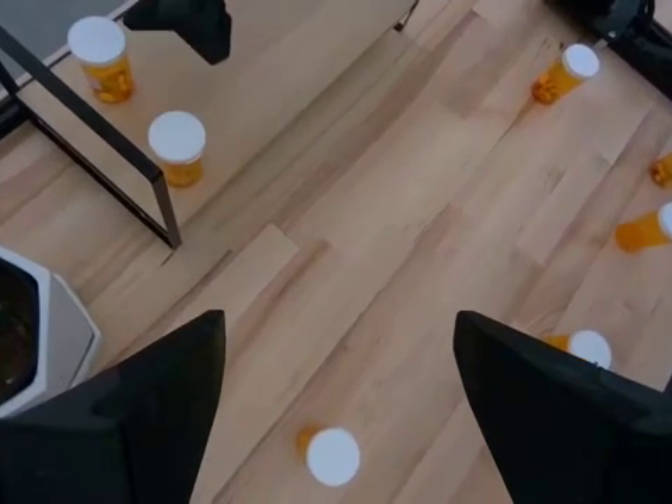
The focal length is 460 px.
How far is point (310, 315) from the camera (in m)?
0.46
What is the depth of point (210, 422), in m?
0.10
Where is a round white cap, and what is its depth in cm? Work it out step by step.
Pixel: (332, 454)
Edges: (307, 457), (359, 457)
Size in the image = 359 - 307 = 52 px
Real size ≈ 4.3 cm
Distance from the camera = focal length × real size / size in the image = 460 × 4.3 / 52 = 38.0 cm
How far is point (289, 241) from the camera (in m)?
0.48
